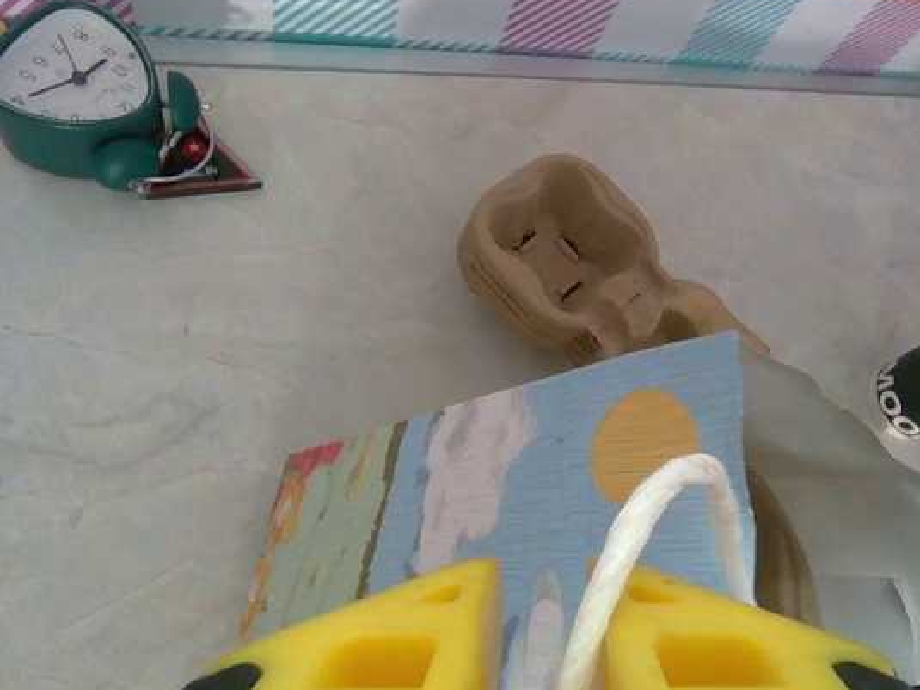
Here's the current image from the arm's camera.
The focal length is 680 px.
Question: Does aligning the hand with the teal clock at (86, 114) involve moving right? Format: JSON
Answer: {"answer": false}

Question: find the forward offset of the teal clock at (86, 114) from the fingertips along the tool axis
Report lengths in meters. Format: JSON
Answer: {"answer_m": 0.312}

